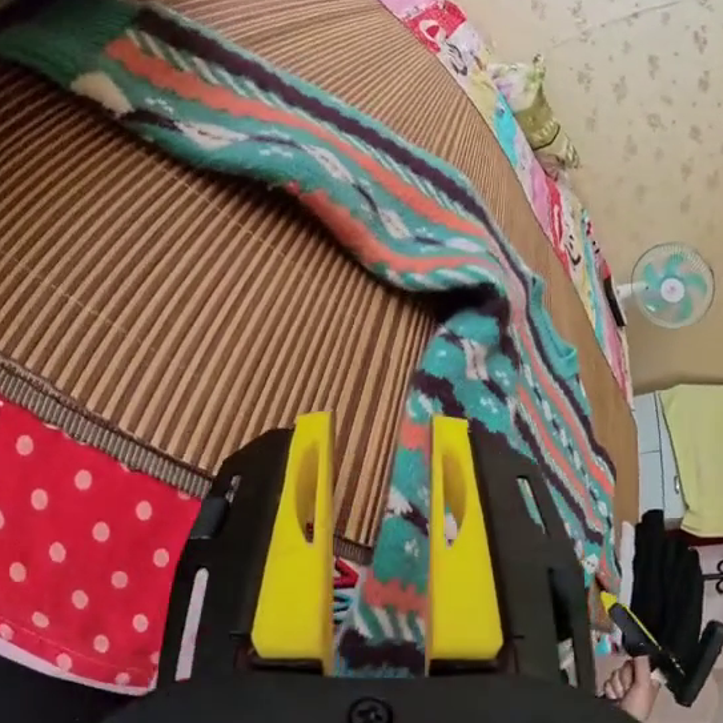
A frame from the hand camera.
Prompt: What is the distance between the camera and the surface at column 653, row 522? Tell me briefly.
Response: Looks like 91.3 cm.

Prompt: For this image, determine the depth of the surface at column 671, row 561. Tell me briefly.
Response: Close to 76.8 cm.

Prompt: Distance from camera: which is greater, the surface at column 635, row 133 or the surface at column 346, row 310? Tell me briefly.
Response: The surface at column 635, row 133 is more distant.

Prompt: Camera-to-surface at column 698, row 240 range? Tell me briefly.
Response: Depth: 137.8 cm.

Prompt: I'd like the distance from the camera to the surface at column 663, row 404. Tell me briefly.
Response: Around 201.1 cm.

